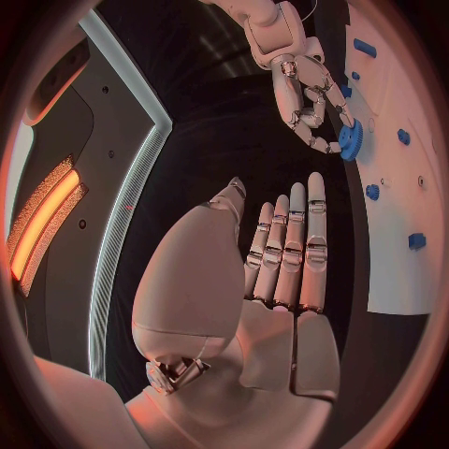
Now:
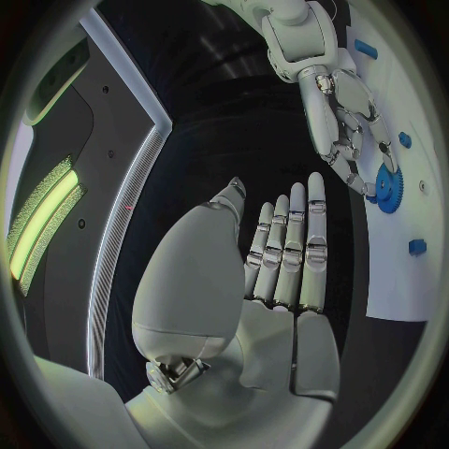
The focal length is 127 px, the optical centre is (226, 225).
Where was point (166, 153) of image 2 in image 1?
[166, 153]
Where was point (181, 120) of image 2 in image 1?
[180, 119]
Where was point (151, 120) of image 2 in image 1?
[151, 119]
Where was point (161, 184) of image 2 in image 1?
[161, 184]
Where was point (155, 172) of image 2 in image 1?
[155, 172]
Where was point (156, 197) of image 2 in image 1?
[156, 197]
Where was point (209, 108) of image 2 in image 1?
[208, 107]
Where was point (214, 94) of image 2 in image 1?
[214, 93]
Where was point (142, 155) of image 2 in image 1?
[142, 155]
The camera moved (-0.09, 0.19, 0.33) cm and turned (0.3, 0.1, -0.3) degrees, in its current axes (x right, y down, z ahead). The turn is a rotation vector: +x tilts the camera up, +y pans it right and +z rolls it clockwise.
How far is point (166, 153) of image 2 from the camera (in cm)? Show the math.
Same point in image 1: (166, 153)
Lens distortion: too large to triangulate
Estimated depth ≈ 126.7 cm
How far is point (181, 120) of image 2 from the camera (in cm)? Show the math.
Same point in image 1: (180, 119)
Lens distortion: too large to triangulate
Estimated depth ≈ 143.9 cm
